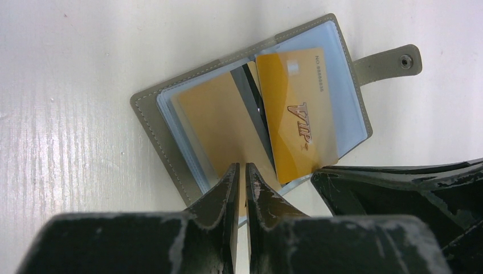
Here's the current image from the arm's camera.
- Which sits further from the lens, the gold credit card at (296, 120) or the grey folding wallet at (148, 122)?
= gold credit card
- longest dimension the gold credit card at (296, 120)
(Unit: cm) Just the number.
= 8.4
